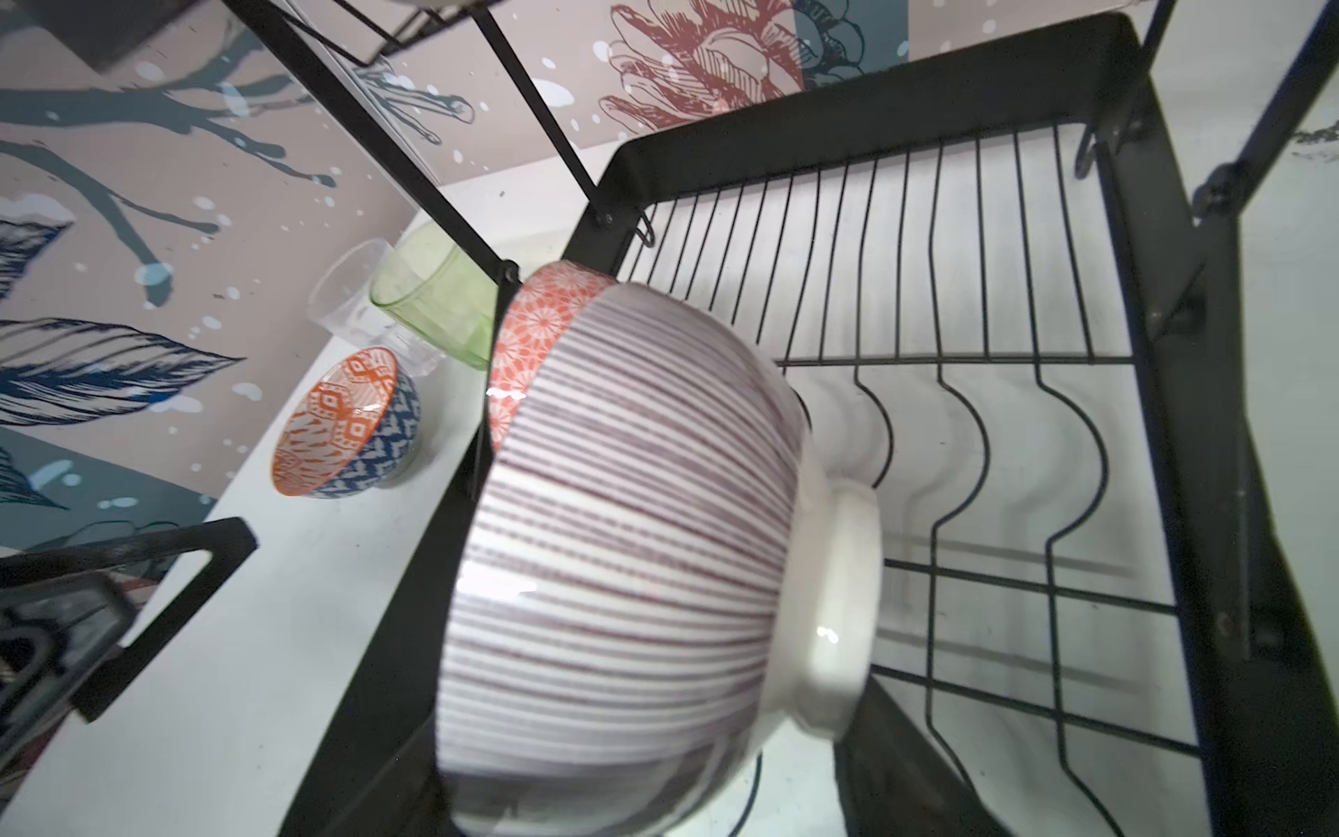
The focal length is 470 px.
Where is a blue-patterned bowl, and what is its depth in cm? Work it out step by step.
Pixel: (365, 446)
Edges: (276, 488), (412, 383)
Apparent size = √((412 − 276)² + (488 − 383)²) = 172 px
True size ≈ 11.8 cm
Distance from the camera = focal length × true size ÷ apparent size = 470 × 11.8 ÷ 172 = 32.2 cm
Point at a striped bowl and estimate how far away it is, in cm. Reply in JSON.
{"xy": [667, 597], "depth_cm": 6.4}
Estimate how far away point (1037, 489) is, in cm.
18.8
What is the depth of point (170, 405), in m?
0.492
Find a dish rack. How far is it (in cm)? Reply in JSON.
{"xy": [936, 224], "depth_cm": 26.1}
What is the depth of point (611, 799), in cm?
6.6
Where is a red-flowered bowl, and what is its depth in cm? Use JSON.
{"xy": [565, 286], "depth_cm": 20.2}
